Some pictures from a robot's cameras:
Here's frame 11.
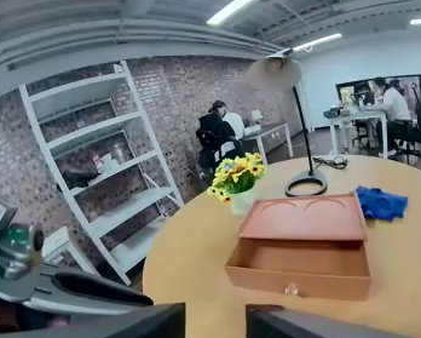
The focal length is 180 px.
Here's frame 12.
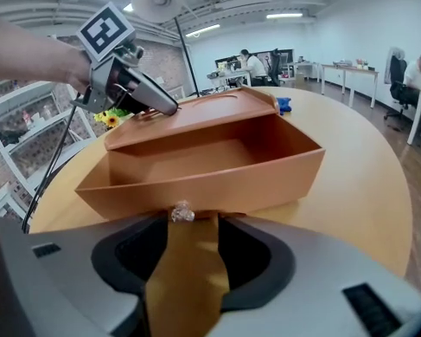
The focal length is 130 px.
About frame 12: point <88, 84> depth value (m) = 0.12
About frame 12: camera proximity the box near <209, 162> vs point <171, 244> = point <171, 244>
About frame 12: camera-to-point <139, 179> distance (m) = 0.19
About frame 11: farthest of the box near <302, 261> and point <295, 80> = point <295, 80>
